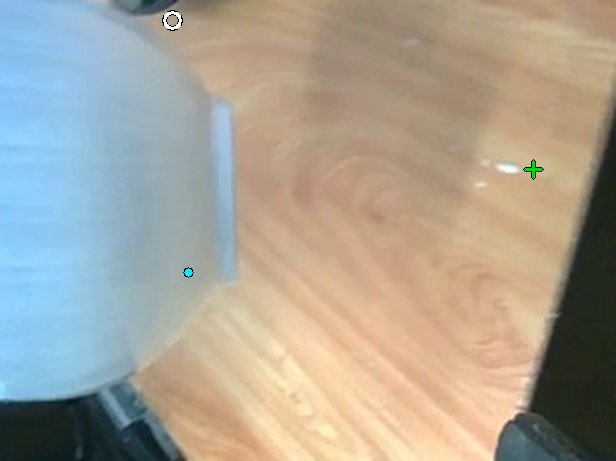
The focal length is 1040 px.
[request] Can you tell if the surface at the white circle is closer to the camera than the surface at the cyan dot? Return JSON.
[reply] {"answer": false}
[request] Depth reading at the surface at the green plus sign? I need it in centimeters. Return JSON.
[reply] {"answer_cm": 33.4}
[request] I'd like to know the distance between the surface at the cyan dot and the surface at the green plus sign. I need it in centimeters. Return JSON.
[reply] {"answer_cm": 12.2}
